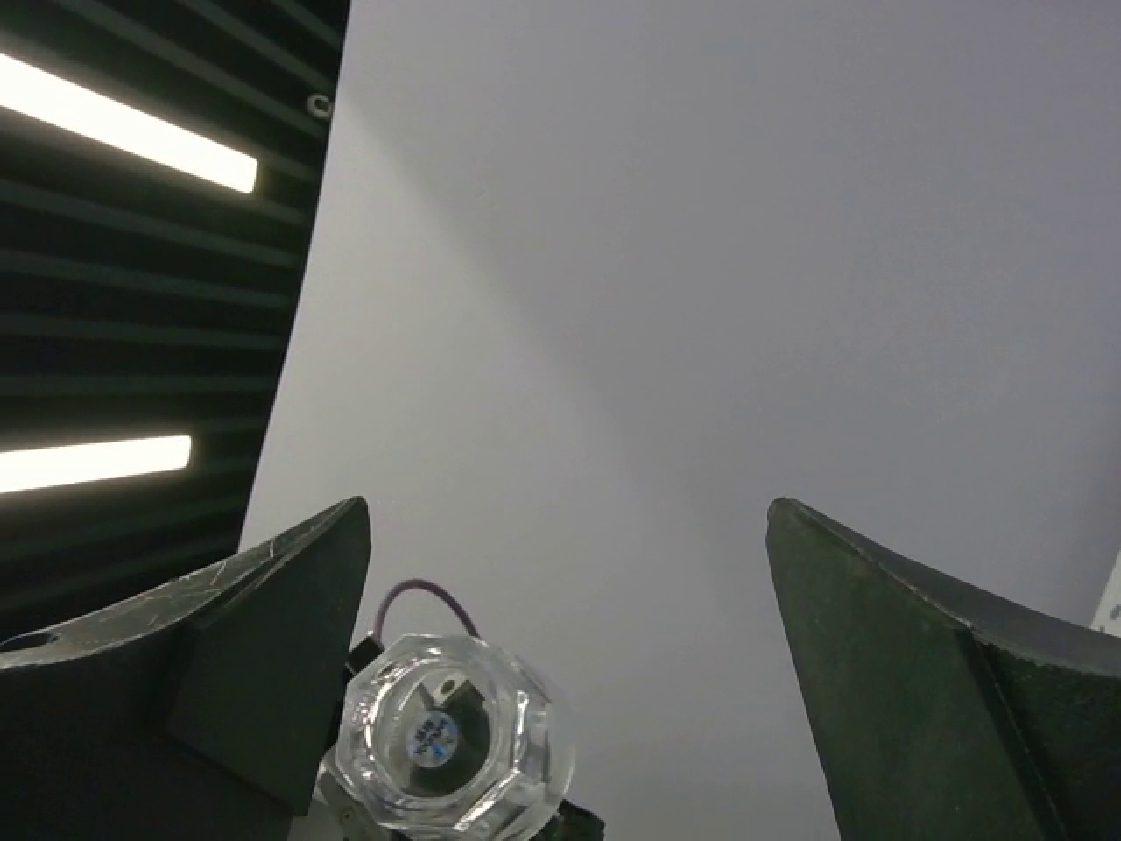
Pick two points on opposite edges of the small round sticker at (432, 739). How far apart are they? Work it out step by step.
Physical size ~ 1.2 cm
Edges: (410, 728), (454, 750)
Size in the image = sqrt((454 - 410)**2 + (750 - 728)**2) = 49 px
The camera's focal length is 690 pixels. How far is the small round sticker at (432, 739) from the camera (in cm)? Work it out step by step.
Depth = focal length * physical size / size in the image = 690 * 1.2 / 49 = 16.9 cm
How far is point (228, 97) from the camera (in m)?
2.09
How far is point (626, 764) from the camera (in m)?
0.78
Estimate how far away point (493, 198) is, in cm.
78.2
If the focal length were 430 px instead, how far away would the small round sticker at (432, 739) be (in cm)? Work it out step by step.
Depth = focal length * physical size / size in the image = 430 * 1.2 / 49 = 10.5 cm
